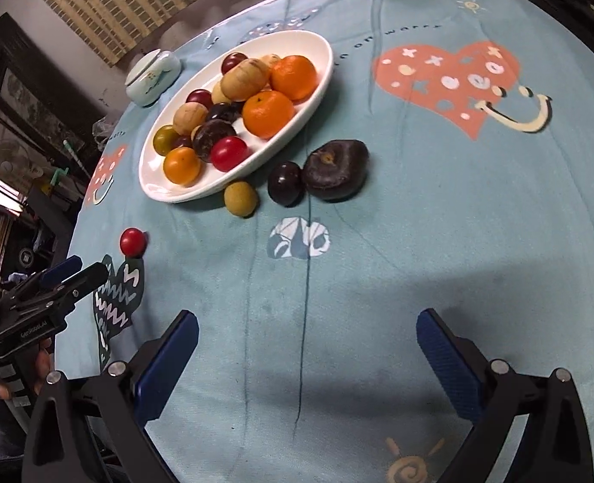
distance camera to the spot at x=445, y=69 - 0.174 m.
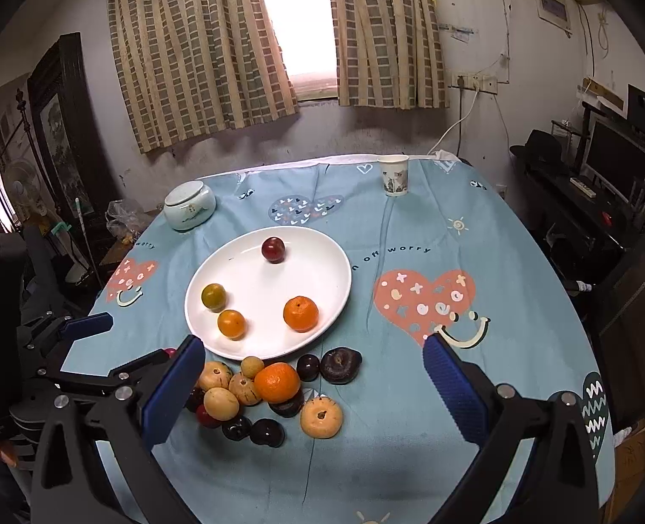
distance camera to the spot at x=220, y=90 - 0.881 m.
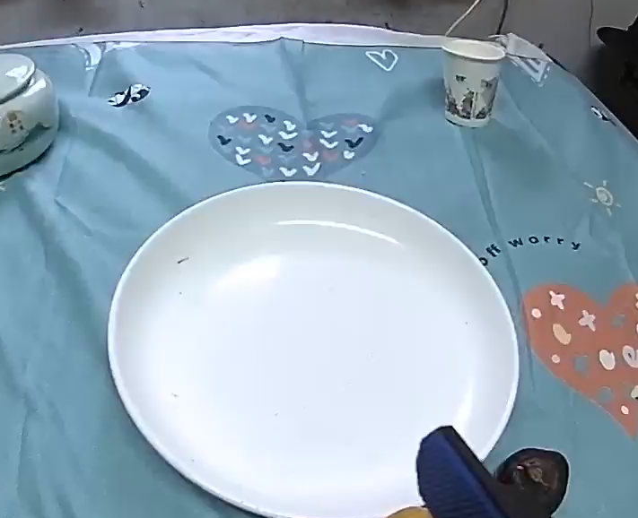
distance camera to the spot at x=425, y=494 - 0.112 m.
